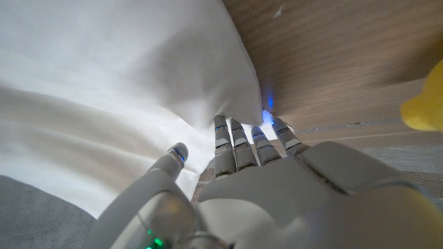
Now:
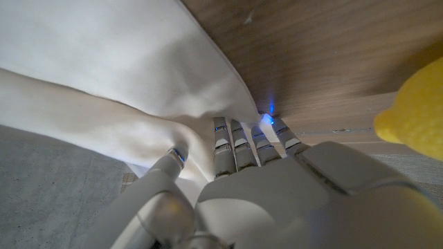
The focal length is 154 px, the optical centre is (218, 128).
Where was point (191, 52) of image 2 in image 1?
[216, 51]
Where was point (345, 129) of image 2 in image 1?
[360, 122]
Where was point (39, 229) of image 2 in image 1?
[51, 239]
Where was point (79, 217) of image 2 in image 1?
[90, 226]
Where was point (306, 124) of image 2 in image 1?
[321, 119]
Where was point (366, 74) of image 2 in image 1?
[390, 62]
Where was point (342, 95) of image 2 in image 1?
[362, 86]
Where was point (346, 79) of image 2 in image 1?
[369, 69]
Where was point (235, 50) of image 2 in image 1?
[260, 45]
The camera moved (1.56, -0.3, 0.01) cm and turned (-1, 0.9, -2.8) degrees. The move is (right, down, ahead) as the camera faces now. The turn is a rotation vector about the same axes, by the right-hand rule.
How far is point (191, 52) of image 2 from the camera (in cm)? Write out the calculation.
Match in image 1: (216, 51)
Lens distortion: small, but non-square pixels can throw off triangulation
Estimated depth ≈ 9.3 cm
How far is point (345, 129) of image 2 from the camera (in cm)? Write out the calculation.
Match in image 1: (360, 122)
Lens distortion: small
Without the rotation = (360, 122) rotated by (1, -0.9, 2.8) degrees = (356, 126)
Shift in x = 356 − 345 = 11 px
Pixels from centre = 356 − 218 = 138 px
Depth = (focal length × move right − pixels from centre × move ahead) ÷ shift = (154 × 1.56 − 138 × 0.01) ÷ 11 = (240.24 − 1.38) ÷ 11 = 238.86 ÷ 11 = 21.7 cm
